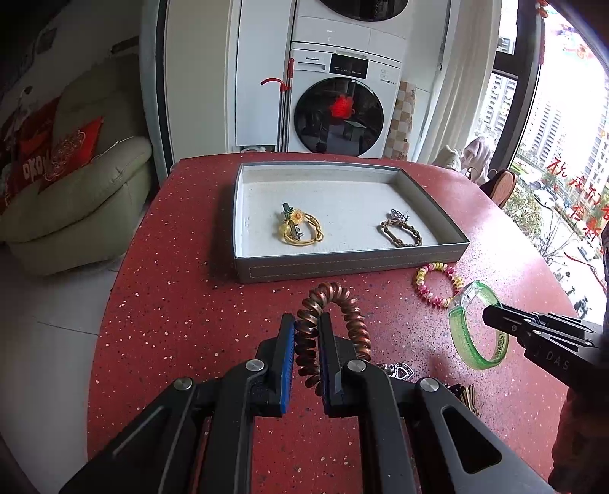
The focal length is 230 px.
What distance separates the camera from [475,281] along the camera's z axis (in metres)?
0.160

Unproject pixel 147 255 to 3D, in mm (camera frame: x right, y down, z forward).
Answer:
(-196, -5, 241)

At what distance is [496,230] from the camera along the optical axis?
0.369 metres

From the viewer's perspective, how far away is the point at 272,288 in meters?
0.228

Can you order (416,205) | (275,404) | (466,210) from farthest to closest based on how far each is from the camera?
1. (466,210)
2. (416,205)
3. (275,404)

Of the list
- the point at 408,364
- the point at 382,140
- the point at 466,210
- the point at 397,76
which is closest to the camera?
the point at 408,364

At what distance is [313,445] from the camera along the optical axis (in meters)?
0.132

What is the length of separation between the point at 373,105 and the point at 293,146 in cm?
51.0

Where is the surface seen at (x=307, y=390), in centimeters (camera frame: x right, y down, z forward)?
(0.0, 10.2, 16.3)

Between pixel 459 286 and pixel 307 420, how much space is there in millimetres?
230

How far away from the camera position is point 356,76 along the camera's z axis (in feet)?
3.002

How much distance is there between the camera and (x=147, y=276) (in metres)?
0.221

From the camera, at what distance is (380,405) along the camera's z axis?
0.056 metres

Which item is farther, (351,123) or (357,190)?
(351,123)

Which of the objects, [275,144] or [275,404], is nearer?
[275,404]

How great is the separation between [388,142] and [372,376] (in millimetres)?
1511

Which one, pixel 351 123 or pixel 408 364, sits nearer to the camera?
pixel 408 364

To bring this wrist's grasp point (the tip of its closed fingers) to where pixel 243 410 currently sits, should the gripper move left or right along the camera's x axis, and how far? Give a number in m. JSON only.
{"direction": "left", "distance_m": 0.018}

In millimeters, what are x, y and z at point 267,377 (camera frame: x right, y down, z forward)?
(-14, 41, 73)

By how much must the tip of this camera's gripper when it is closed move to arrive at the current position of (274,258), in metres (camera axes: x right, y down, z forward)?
(-0.029, -0.036, 0.078)

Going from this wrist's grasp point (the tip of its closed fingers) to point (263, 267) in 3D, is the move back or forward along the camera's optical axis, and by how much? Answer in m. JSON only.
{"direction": "forward", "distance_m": 0.083}

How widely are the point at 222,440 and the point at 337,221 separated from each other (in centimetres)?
28.9

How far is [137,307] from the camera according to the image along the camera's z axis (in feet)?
0.636

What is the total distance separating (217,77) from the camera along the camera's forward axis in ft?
2.126

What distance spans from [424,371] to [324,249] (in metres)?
0.169

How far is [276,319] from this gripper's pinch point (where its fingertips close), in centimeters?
8.3

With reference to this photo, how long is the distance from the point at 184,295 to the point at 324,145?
122.7cm
